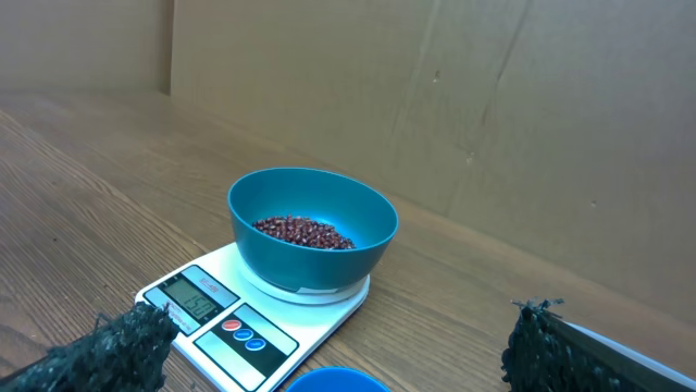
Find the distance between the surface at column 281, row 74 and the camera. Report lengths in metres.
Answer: It's roughly 0.761 m from the lens.
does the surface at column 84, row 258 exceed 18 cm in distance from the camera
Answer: yes
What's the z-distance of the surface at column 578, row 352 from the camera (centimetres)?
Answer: 7.1 cm.
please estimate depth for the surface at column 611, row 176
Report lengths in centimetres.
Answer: Roughly 50.2 cm from the viewpoint.
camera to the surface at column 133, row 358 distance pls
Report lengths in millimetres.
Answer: Maybe 77 mm.
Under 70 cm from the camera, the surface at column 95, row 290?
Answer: yes
